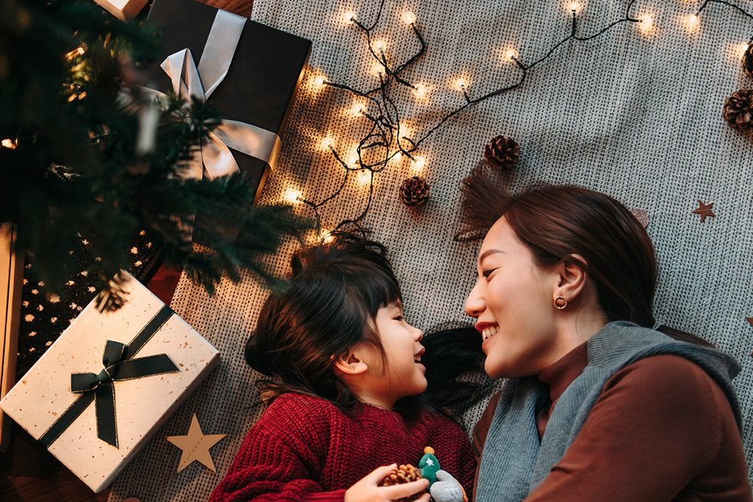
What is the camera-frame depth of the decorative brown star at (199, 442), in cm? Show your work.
Edges: (165, 437), (225, 437)
Real size across the line of sight ≈ 11.8 cm
Size in the image = 225 − 165 = 60 px
Focal length ≈ 720 px
Depth = focal length × real size / size in the image = 720 × 11.8 / 60 = 141.6 cm
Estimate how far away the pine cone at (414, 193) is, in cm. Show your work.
Edges: (415, 176), (415, 210)
Real size across the line of sight ≈ 6.9 cm
Size in the image = 210 − 176 = 34 px
Depth = focal length × real size / size in the image = 720 × 6.9 / 34 = 146.1 cm
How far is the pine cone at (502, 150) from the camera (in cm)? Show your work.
Edges: (483, 153), (521, 153)
Real size across the line of sight ≈ 7.4 cm
Size in the image = 521 − 483 = 38 px
Depth = focal length × real size / size in the image = 720 × 7.4 / 38 = 140.2 cm
